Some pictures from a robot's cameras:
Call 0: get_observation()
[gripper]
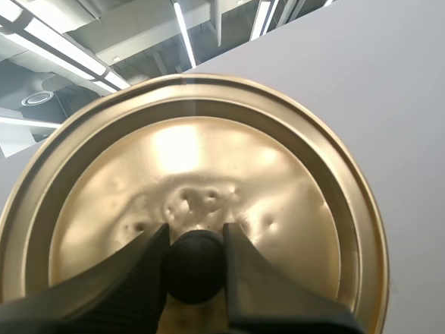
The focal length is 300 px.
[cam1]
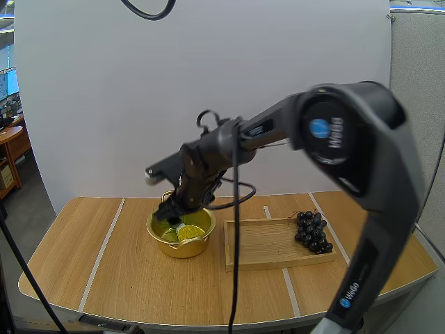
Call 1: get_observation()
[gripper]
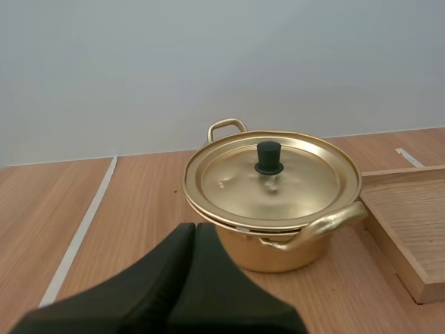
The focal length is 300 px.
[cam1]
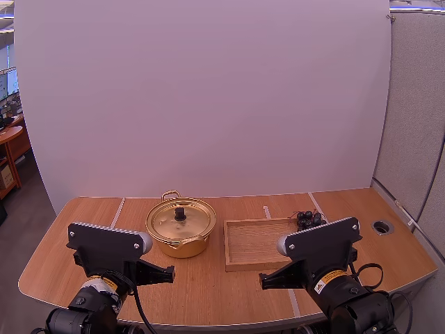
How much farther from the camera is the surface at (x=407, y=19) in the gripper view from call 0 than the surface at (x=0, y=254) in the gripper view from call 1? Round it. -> 4 inches
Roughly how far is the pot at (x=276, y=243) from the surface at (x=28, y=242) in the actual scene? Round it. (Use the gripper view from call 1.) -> 11 inches
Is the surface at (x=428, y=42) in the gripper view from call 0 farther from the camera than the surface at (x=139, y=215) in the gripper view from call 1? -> yes
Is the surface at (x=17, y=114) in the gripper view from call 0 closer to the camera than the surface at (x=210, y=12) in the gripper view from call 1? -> no
